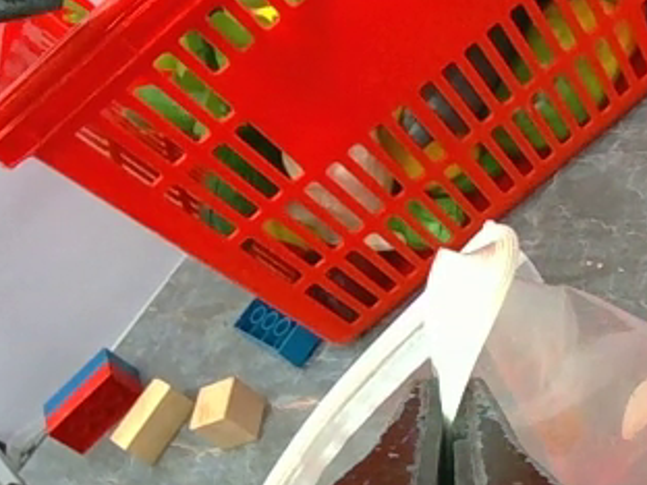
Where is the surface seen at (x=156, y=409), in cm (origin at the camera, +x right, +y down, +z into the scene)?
(-10.5, 10.9, 60.0)

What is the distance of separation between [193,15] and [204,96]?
0.089m

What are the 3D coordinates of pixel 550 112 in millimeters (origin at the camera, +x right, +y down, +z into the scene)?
(128, -73, 494)

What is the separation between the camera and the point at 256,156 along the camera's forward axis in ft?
1.463

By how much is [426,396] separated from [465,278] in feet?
0.073

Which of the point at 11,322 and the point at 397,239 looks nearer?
the point at 397,239

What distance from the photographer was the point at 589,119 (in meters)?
0.502

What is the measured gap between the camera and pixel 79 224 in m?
0.800

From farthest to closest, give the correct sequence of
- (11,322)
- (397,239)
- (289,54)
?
(11,322), (397,239), (289,54)

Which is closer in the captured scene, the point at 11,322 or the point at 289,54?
the point at 289,54

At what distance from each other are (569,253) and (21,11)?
0.304 metres

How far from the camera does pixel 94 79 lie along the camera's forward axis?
39.7 cm

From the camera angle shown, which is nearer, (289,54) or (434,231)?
(289,54)

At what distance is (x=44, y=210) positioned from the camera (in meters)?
0.784

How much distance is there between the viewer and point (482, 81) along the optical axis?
0.461 meters

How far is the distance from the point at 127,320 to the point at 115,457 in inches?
8.18

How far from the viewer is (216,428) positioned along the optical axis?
1.778 ft

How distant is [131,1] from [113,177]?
3.41 inches

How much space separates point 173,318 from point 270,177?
28.5 cm

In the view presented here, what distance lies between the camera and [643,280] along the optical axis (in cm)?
42.7

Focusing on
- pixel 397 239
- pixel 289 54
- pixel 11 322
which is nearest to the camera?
pixel 289 54

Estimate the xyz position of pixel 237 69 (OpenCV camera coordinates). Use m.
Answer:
(-0.036, -0.077, 0.419)

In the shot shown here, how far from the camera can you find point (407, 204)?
499 millimetres
